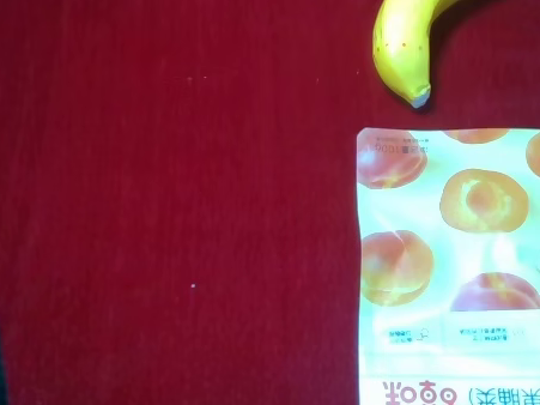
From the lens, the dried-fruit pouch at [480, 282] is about 14.2 inches away.
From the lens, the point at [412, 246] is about 15.0 inches away.
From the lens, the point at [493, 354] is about 13.7 inches away.
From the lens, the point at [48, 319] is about 14.7 inches away.
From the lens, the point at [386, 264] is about 14.9 inches away.
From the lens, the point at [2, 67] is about 17.7 inches away.
